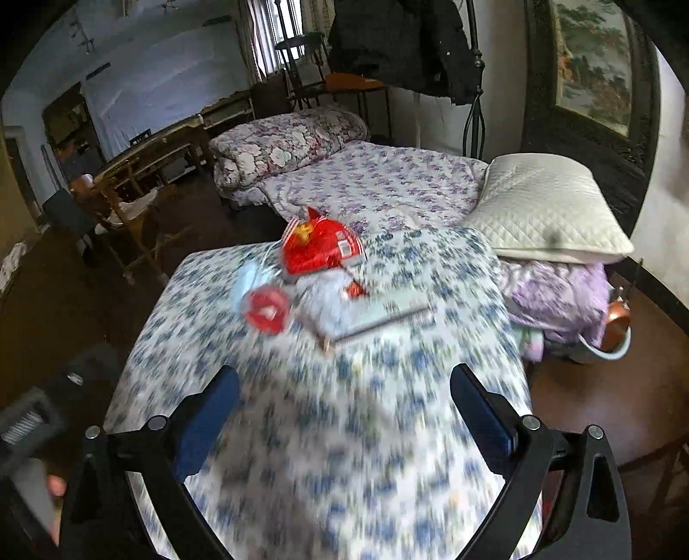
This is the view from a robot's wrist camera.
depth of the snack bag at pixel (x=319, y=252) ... 31.0cm
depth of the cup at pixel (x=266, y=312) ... 26.7cm
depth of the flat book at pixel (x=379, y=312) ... 25.1cm
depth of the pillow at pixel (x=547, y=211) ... 38.5cm
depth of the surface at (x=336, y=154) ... 126.9cm
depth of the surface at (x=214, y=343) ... 28.3cm
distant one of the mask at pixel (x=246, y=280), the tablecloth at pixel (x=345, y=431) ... the mask
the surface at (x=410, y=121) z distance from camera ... 130.5cm
